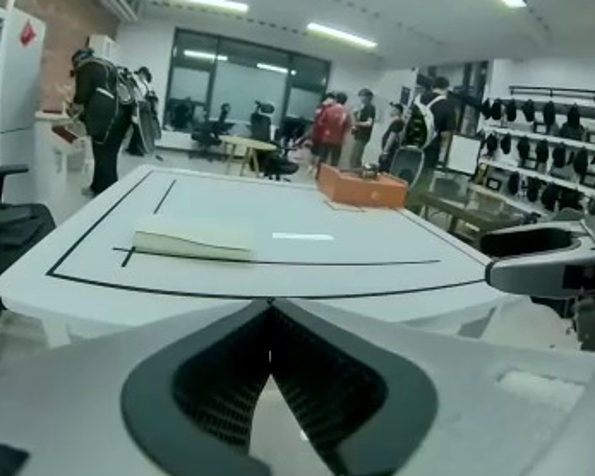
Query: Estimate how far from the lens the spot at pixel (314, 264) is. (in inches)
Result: Approximately 15.8 in.
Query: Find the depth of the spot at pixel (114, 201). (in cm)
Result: Estimated at 41.9 cm.
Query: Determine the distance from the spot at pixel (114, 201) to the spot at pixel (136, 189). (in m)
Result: It's about 0.090 m.
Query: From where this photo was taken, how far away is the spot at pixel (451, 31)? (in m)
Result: 2.864 m, roughly.
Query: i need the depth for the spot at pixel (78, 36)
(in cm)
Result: 207.7 cm.
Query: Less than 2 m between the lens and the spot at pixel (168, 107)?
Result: No.
